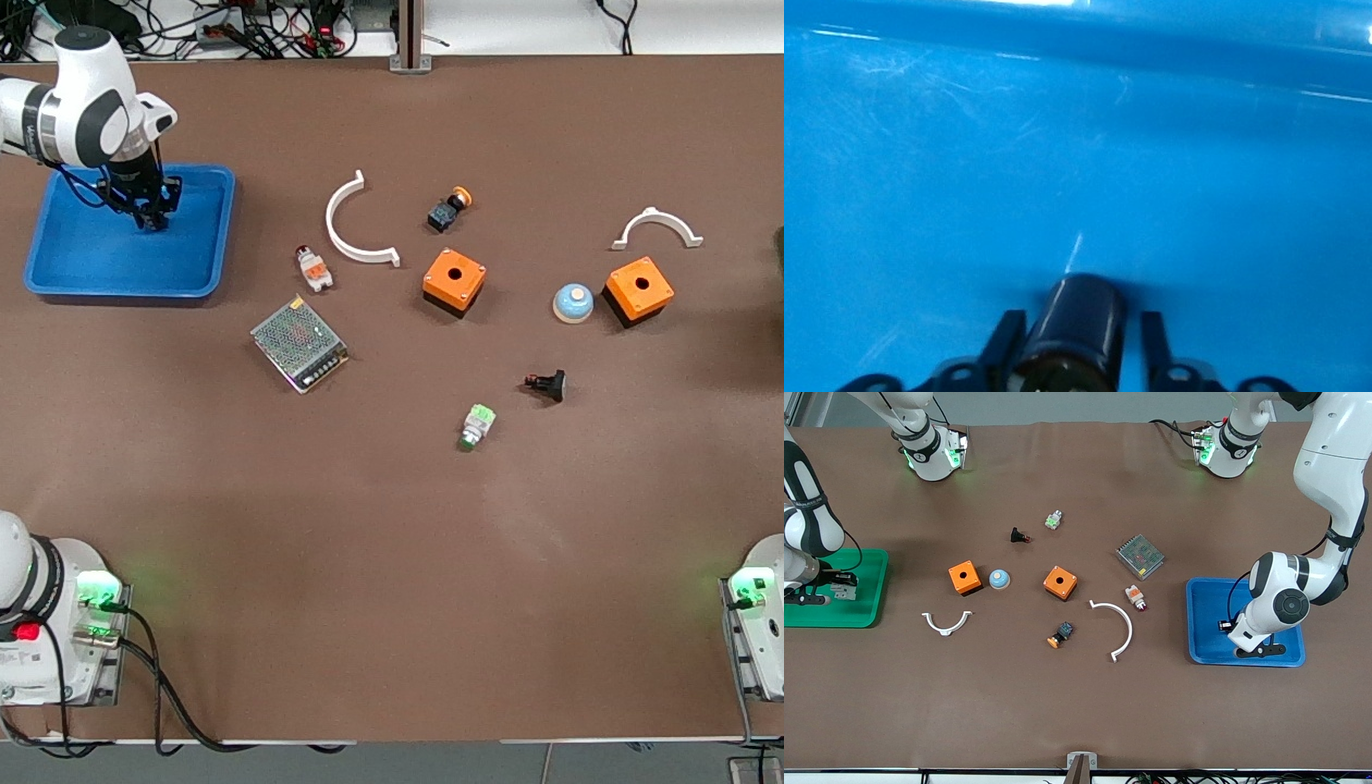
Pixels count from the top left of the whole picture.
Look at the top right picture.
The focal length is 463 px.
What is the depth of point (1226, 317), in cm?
16.1
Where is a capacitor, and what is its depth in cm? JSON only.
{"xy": [1073, 347], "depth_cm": 11.8}
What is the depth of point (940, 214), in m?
0.160
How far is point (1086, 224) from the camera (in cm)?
15.6
